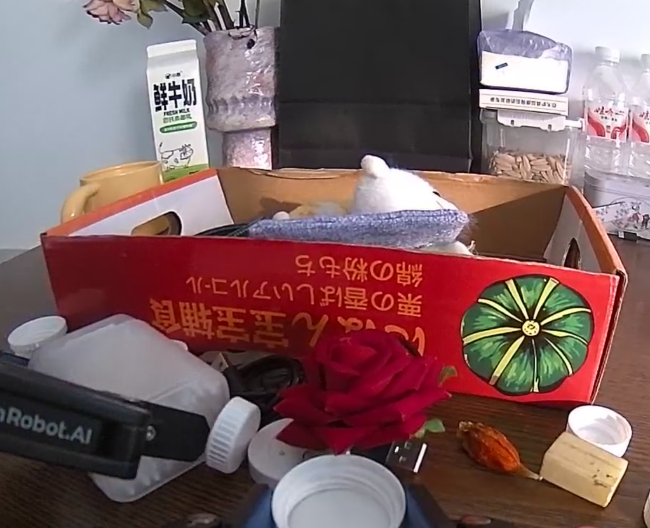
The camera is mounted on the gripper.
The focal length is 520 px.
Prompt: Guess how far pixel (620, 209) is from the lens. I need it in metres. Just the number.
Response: 0.518

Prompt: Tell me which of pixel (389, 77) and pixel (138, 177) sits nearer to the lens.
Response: pixel (138, 177)

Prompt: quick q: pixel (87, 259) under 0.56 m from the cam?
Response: yes

